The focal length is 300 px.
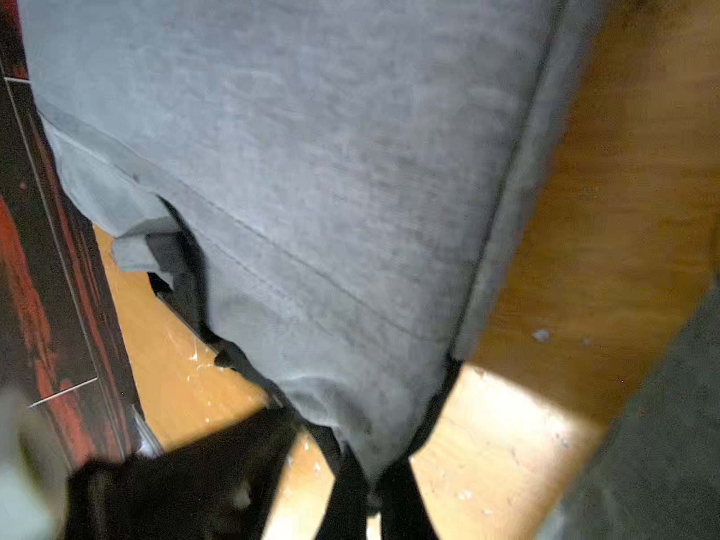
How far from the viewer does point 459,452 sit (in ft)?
0.385

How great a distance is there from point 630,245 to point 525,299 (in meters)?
0.027

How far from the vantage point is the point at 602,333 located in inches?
3.12

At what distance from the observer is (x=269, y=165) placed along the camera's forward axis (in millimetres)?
79

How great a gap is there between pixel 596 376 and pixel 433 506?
0.299 feet

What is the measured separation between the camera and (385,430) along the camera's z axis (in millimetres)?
86

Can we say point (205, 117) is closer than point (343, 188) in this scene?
No

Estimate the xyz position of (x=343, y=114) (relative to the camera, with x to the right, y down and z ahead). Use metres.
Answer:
(-0.003, -0.031, 0.064)

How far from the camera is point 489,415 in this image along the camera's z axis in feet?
0.346

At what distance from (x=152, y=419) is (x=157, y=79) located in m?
0.580

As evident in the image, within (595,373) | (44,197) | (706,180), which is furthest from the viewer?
(44,197)

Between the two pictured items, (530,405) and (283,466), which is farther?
(283,466)

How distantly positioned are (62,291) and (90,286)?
0.120 ft

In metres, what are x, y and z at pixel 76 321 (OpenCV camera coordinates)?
(-0.500, 0.084, 0.535)

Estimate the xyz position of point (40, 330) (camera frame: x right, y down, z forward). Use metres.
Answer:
(-0.531, 0.094, 0.506)

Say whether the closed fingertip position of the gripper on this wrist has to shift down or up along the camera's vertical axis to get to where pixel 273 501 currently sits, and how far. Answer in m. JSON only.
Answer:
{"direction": "down", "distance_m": 0.055}

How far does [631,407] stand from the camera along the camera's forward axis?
77 mm

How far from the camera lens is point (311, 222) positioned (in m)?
0.074

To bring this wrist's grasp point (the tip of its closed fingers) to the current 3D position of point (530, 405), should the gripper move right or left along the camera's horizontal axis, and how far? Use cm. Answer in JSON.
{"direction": "right", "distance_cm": 5.3}

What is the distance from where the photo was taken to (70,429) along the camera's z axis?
1.839ft

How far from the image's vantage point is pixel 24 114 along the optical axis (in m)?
0.448

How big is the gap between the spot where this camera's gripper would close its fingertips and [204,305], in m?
0.089

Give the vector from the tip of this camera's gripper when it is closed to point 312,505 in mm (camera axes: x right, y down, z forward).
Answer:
(-33, 97, 109)

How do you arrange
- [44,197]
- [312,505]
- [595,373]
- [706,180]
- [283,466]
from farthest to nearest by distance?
[44,197] > [312,505] > [283,466] > [595,373] > [706,180]

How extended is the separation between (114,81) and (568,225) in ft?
0.592

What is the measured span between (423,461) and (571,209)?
0.109m

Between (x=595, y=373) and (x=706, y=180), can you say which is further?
(x=595, y=373)
